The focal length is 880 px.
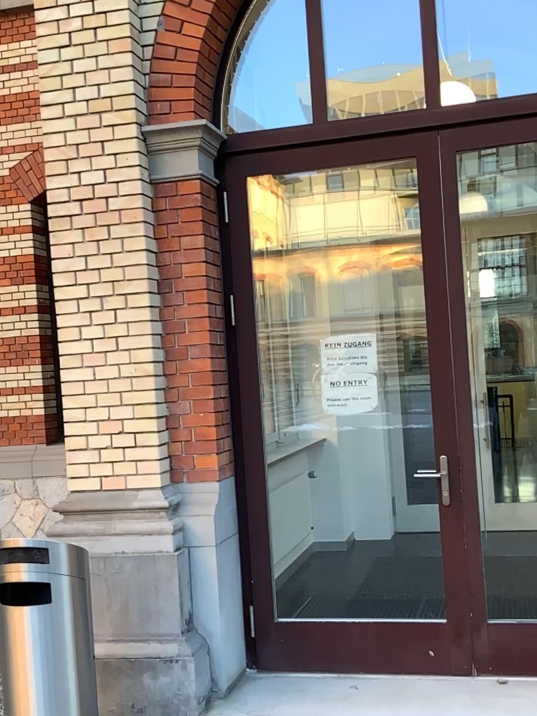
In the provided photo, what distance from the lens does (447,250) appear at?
437cm

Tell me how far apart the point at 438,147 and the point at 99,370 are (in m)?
2.03

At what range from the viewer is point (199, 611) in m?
4.33

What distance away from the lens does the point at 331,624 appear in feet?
14.9

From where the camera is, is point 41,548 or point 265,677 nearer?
point 41,548

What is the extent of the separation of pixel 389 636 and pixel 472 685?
48 cm

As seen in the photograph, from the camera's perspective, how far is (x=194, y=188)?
458 cm

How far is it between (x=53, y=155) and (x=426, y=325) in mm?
2086

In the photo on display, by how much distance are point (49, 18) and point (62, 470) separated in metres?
2.31

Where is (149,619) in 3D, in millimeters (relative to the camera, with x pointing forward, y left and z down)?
(4296, 579, 1272)

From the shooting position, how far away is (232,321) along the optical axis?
460 centimetres

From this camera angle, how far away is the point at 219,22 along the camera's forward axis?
448 centimetres

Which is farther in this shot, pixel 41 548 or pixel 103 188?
pixel 103 188

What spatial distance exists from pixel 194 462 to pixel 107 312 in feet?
2.85

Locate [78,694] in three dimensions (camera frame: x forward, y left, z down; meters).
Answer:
(3.59, 0.77, 1.36)

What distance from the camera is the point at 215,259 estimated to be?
4.61 meters

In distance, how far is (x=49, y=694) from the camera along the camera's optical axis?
11.7ft

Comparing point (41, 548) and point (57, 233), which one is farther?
point (57, 233)

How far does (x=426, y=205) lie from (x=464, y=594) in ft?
6.43

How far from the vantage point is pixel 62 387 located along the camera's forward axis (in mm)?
4542

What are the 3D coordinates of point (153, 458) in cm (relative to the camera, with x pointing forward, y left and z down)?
(441, 57, 50)
